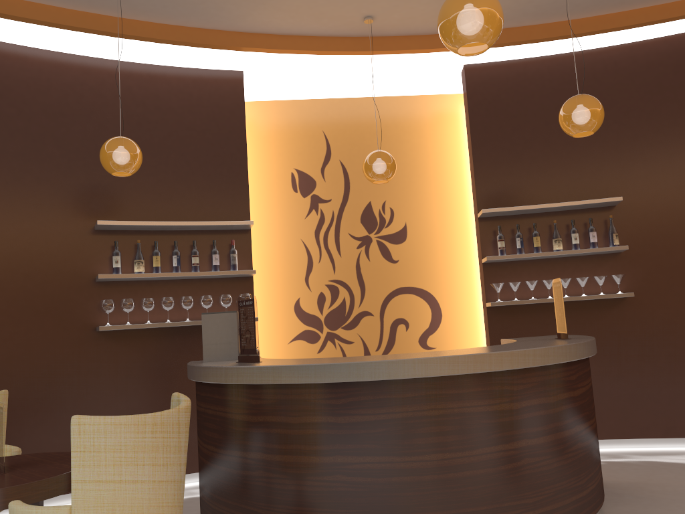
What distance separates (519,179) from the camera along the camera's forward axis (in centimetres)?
577

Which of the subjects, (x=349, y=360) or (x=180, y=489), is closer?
(x=180, y=489)

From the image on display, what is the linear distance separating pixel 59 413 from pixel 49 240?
1407mm

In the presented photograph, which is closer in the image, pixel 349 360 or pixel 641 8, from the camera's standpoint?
pixel 349 360

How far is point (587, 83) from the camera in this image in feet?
18.9

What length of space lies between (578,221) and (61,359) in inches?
187

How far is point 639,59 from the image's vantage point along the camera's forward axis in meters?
5.66

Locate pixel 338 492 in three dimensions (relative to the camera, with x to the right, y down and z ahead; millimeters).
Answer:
(-22, 1217, 3062)

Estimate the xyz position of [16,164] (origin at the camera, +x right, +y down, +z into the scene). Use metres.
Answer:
(-2.66, -0.75, 4.85)

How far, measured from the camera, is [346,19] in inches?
209

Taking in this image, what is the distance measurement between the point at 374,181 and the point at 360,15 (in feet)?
4.91

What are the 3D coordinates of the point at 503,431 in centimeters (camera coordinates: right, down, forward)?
(85, 92, 313)

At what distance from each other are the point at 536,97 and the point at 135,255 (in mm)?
4072

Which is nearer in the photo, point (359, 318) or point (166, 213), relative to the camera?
point (166, 213)

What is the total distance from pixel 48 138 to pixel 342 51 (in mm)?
2719

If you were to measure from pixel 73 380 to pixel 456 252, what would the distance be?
396 centimetres

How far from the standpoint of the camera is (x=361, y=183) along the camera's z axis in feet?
21.4

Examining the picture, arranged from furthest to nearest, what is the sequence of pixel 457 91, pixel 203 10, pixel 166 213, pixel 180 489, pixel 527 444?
1. pixel 457 91
2. pixel 166 213
3. pixel 203 10
4. pixel 527 444
5. pixel 180 489

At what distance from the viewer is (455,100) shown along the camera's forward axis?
6695 millimetres

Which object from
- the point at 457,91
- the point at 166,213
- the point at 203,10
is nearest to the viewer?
the point at 203,10

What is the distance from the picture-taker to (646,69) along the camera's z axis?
222 inches

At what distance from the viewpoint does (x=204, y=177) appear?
5520mm

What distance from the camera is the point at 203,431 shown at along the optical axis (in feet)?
12.4
